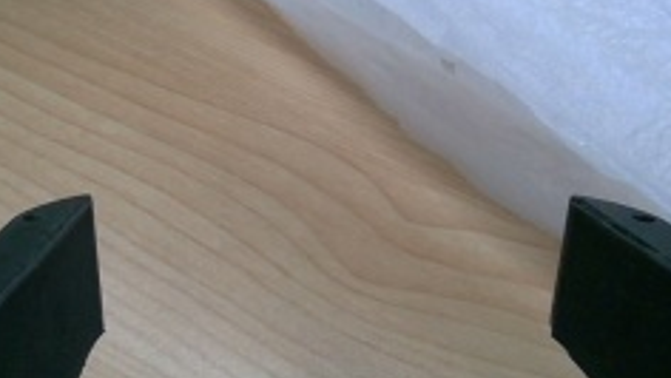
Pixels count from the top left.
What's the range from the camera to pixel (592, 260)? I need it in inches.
Somewhere near 4 in.
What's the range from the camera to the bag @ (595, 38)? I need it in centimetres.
Approximately 24 cm.
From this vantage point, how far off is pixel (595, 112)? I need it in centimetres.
It's roughly 21 cm from the lens.
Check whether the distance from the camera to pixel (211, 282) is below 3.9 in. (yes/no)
No.
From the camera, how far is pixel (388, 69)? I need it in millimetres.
Maybe 223 mm.
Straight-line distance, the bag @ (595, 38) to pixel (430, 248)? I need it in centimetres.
I get 12 cm.
